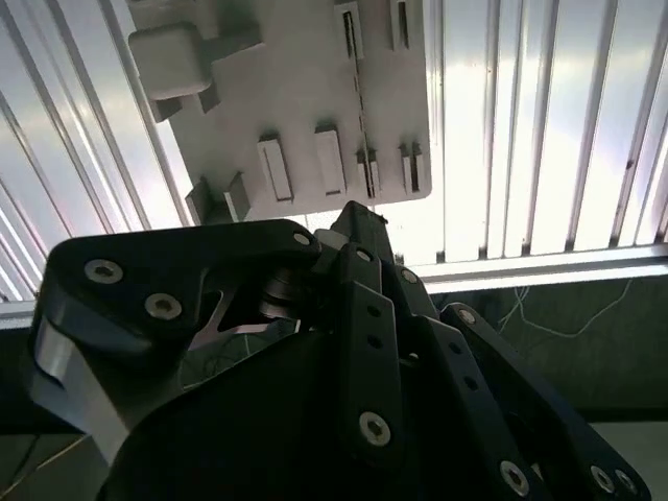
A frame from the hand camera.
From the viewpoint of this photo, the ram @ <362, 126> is 12.9 inches away.
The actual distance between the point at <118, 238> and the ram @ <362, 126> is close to 10.6 inches.
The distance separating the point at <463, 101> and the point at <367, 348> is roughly 11.5 inches.
